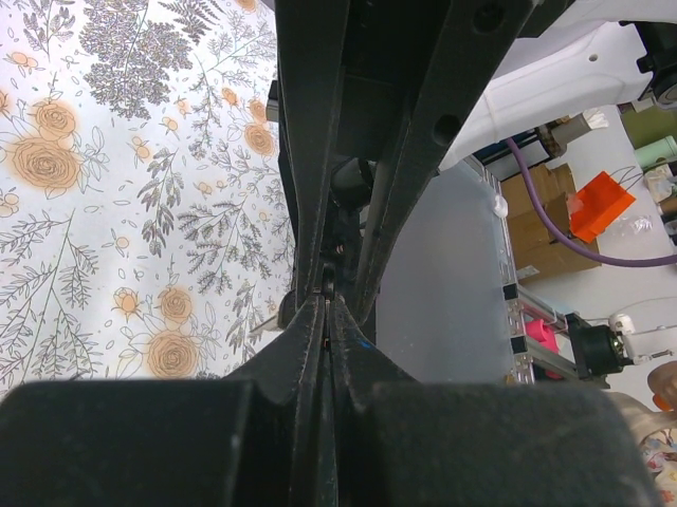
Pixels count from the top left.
| pixel 310,93/pixel 185,332 farther from lens | pixel 185,332 |
| greater camera distance (pixel 304,243, pixel 157,153) | pixel 157,153 |
| range pixel 185,332 to pixel 652,115 | 265 cm |
| pixel 591,208 camera distance | 188 cm |
| pixel 652,115 or pixel 234,31 in front | pixel 234,31 |
